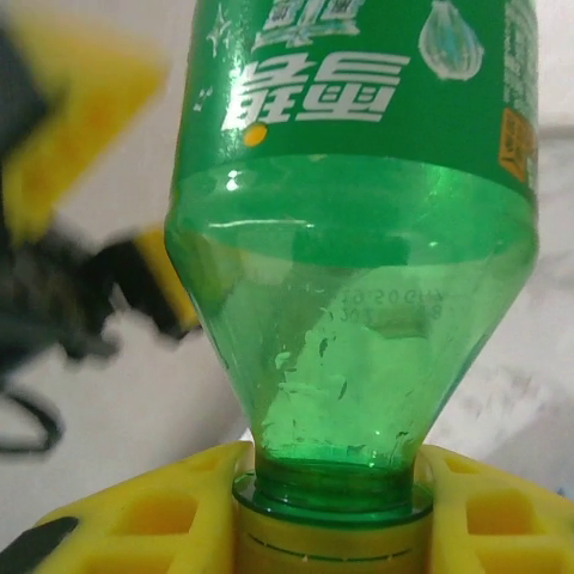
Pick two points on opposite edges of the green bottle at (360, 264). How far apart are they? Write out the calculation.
Actual size ≈ 6.1 cm
Edges: (173, 264), (533, 264)
Size in pixels = 533 − 173 = 360 px
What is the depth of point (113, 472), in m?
0.627
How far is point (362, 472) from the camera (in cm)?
7.7
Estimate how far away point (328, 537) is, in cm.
7.1
